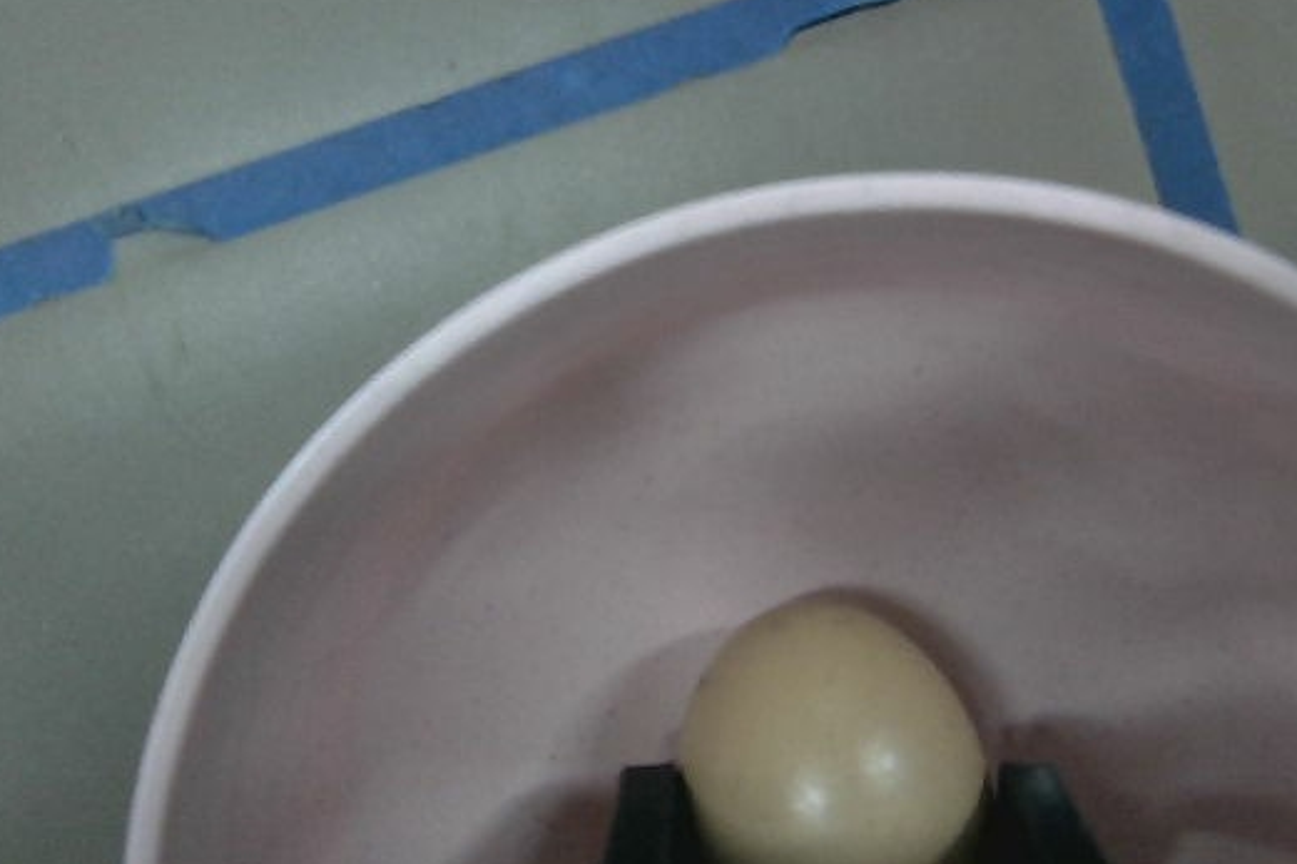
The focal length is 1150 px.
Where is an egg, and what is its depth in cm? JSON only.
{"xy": [830, 750], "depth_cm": 14.2}
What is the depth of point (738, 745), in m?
0.145
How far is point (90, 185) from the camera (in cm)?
17.2
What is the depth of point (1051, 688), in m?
0.168
